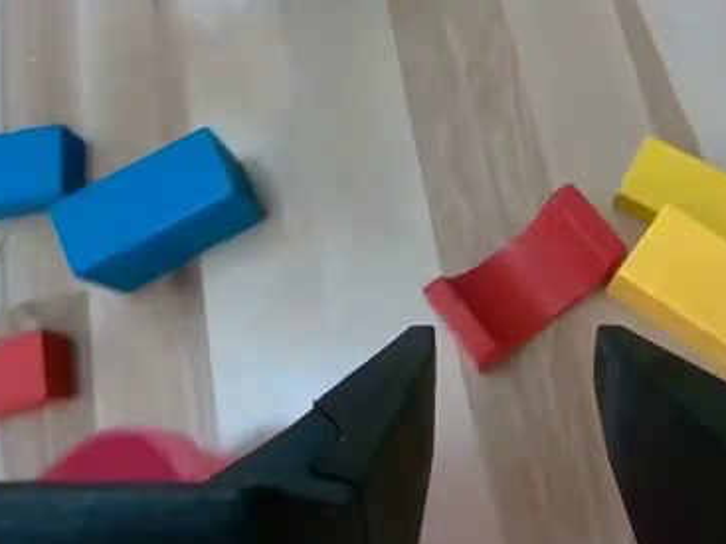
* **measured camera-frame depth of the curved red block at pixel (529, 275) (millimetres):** 212
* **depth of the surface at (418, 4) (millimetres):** 259
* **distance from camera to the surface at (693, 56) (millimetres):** 231
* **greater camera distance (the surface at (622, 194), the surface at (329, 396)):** surface at (622, 194)
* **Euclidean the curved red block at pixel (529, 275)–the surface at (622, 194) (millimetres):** 43
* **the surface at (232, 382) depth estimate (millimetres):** 235
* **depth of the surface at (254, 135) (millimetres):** 258
